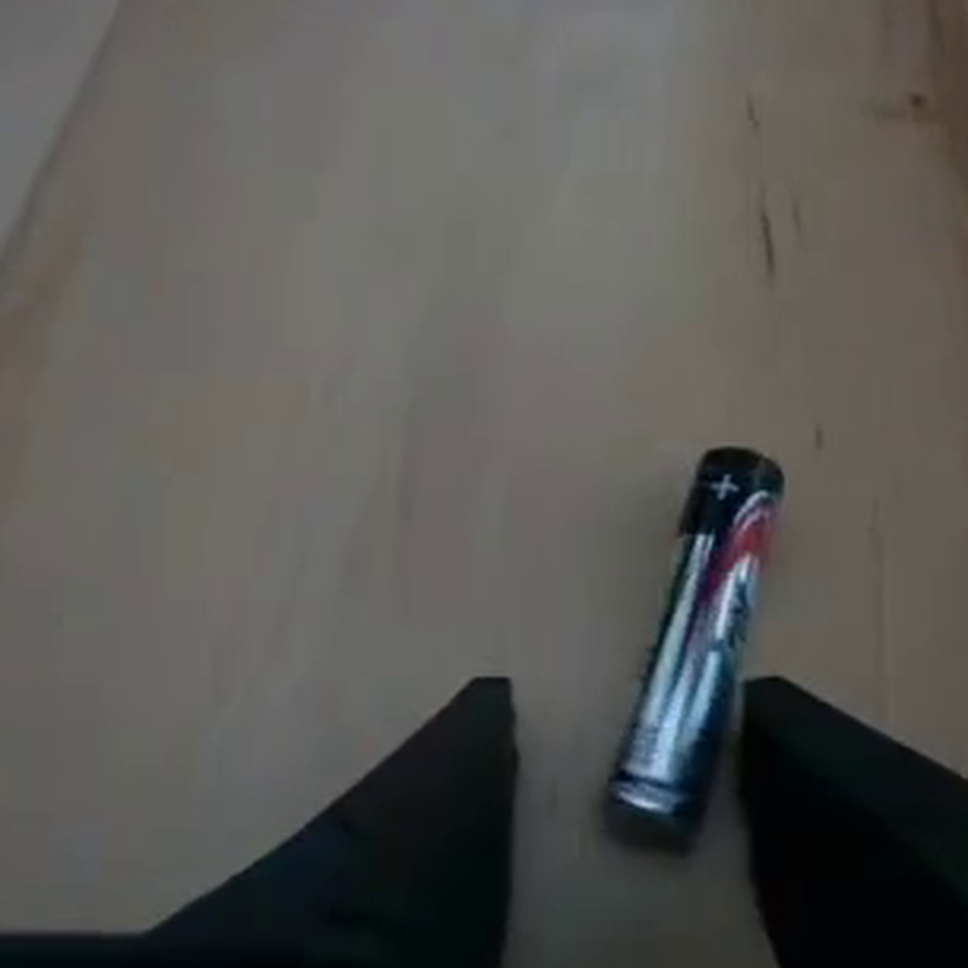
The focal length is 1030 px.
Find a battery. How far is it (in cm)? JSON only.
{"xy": [656, 792], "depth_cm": 9.1}
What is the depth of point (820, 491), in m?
0.11
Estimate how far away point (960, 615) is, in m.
0.10
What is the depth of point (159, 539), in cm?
11.0
